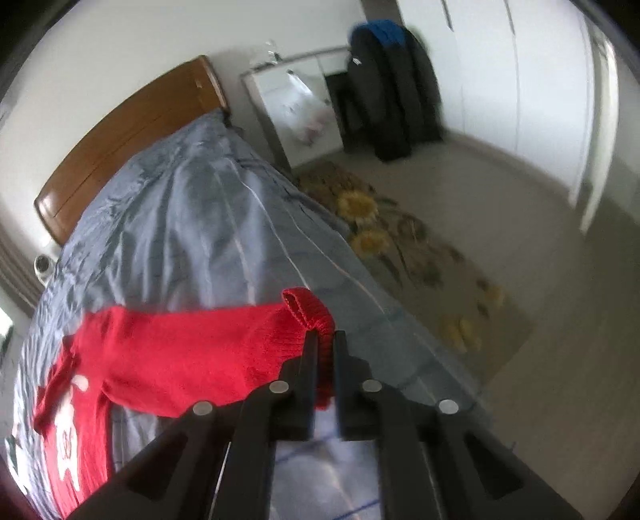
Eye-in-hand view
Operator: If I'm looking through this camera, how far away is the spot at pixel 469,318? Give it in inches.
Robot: 26.4 in.
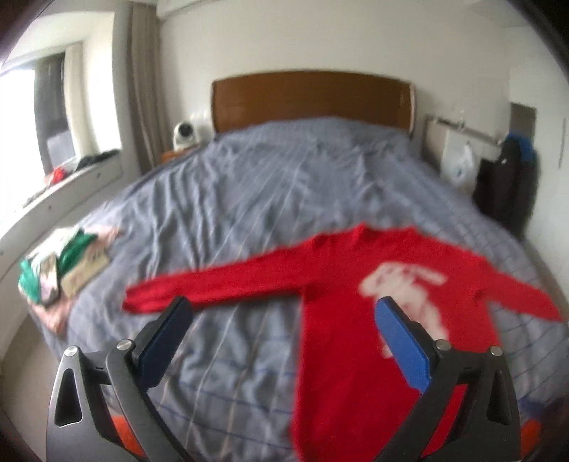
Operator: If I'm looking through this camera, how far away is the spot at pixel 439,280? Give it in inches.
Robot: 13.2 in.
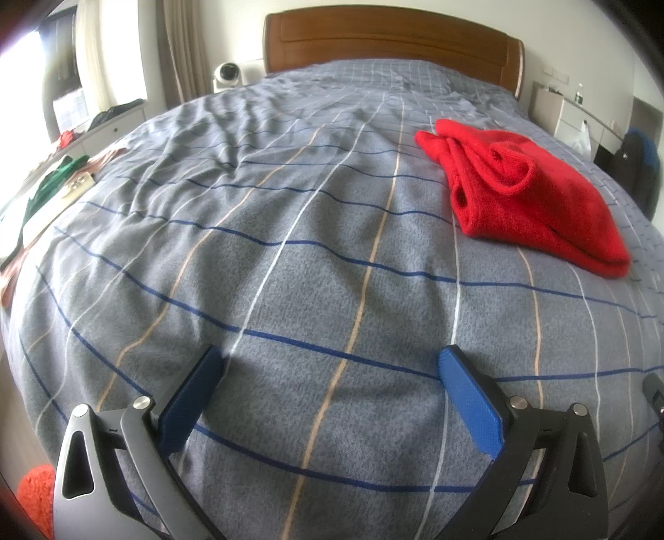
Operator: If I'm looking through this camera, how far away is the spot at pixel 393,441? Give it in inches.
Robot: 2.8 in.
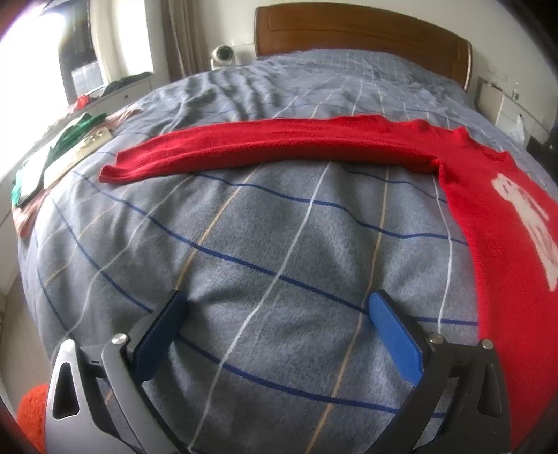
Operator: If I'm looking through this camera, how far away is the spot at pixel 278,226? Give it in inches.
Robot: 4.6 in.
